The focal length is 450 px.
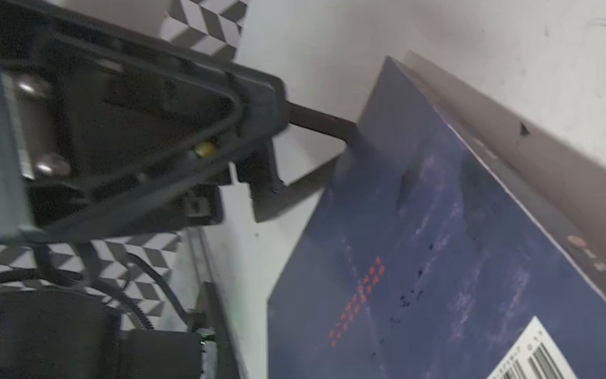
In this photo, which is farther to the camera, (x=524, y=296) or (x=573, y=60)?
(x=573, y=60)

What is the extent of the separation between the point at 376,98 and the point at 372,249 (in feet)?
0.281

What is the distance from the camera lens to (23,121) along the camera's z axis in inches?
6.61

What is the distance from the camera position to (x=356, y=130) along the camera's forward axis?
24.2cm

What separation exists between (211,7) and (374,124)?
1.466ft

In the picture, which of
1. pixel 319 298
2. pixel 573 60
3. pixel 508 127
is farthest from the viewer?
pixel 319 298

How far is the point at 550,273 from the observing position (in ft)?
0.262

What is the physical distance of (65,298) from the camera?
0.361m

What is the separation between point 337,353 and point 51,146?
0.357 feet

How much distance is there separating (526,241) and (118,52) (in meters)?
0.138

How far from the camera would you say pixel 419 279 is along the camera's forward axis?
0.437 feet

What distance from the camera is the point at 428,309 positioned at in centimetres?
12.3

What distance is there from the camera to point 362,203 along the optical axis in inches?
7.85

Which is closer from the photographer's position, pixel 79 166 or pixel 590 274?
pixel 590 274

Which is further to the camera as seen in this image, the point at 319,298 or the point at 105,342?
the point at 105,342

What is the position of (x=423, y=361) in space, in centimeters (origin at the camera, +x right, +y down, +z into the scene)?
(3.2, 4.3, 11.4)

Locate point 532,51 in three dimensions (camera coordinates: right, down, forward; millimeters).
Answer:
(79, -46, 149)

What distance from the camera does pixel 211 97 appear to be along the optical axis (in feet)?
0.560

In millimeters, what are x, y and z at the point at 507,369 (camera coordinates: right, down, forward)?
(41, 34, 81)

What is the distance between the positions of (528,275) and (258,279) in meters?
0.293

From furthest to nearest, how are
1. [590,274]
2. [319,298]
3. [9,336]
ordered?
[9,336], [319,298], [590,274]

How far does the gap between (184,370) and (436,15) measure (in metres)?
0.307

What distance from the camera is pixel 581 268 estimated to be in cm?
7.4
